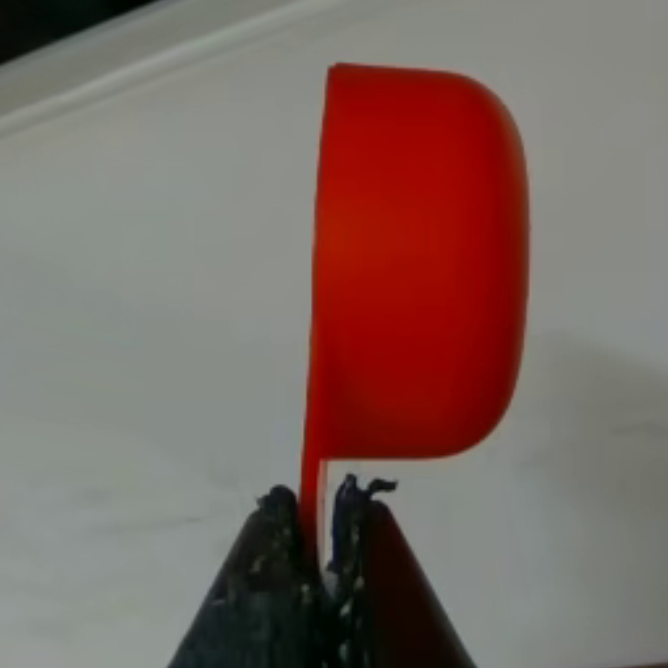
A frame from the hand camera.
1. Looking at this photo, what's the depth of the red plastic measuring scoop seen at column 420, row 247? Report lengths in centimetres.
The camera sees the red plastic measuring scoop seen at column 420, row 247 at a depth of 9.5 centimetres.
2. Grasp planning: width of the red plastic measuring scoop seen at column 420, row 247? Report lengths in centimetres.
Width-wise, the red plastic measuring scoop seen at column 420, row 247 comes in at 2.4 centimetres.
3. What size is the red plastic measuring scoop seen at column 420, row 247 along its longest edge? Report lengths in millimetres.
Measured end to end, the red plastic measuring scoop seen at column 420, row 247 is approximately 47 millimetres.
